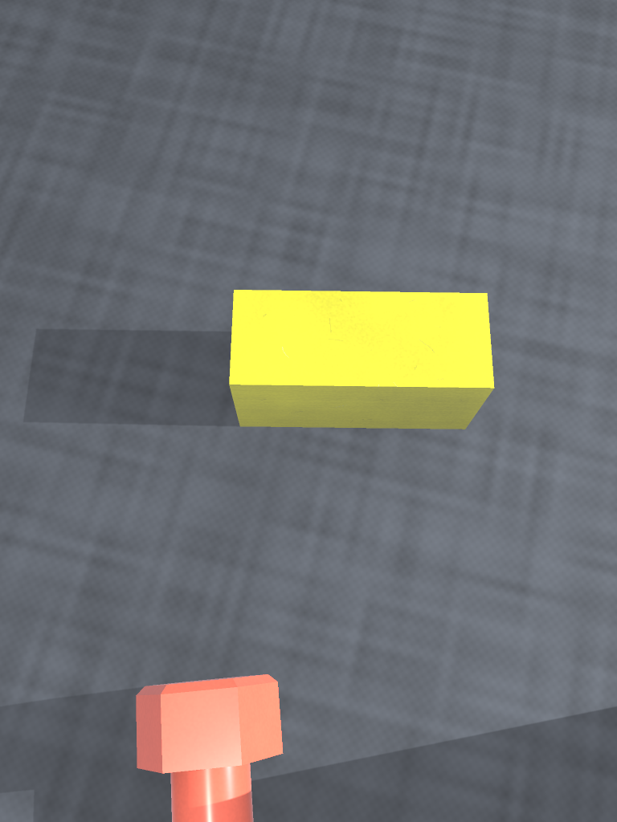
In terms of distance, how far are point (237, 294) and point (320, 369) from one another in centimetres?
3.1

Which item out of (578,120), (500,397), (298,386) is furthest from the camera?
(578,120)

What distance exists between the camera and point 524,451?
0.23 m

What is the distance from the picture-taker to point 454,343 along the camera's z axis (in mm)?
197

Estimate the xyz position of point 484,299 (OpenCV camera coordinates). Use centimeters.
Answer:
(4.8, -3.1, 20.2)

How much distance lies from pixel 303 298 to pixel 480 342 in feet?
0.16

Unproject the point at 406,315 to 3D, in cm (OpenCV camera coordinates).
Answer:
(2.6, -2.6, 20.0)

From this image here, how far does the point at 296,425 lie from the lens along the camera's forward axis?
22.5 centimetres

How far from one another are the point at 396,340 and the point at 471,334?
20 millimetres

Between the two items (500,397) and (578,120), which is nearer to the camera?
(500,397)

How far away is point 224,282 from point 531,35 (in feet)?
0.50

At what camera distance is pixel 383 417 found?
218 mm

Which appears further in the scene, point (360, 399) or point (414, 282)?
point (414, 282)

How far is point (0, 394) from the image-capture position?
23.0 centimetres

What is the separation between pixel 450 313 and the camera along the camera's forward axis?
200mm

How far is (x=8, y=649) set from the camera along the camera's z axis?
20.6 centimetres

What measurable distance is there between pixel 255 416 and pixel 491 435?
72mm

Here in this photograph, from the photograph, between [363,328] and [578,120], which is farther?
[578,120]

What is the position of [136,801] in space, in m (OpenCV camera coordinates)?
(-0.045, 0.102, 0.194)

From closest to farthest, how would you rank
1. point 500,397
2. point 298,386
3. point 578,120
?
point 298,386
point 500,397
point 578,120

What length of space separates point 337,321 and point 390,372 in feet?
0.07

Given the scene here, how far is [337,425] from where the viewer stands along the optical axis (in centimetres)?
22.6

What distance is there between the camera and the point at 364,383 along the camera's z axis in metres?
0.19
